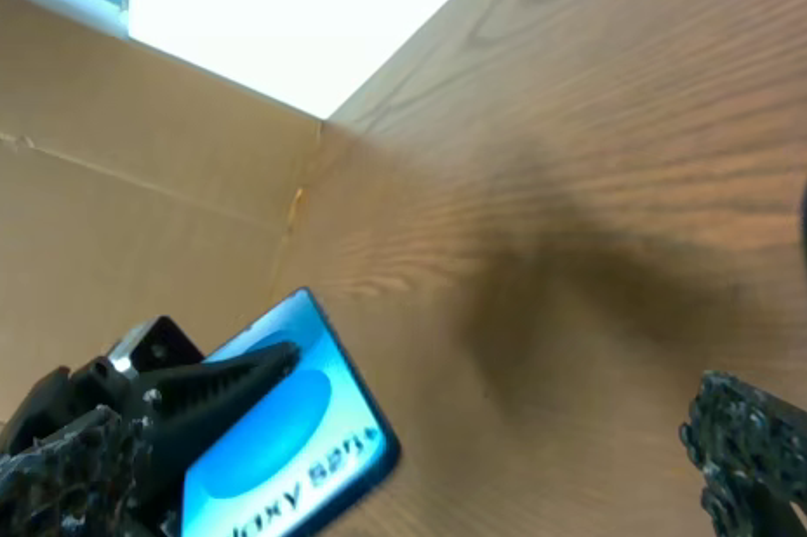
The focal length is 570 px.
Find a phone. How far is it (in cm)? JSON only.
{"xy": [310, 449], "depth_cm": 17.8}
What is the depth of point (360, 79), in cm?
84.8
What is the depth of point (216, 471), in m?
0.20
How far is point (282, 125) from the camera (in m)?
0.97
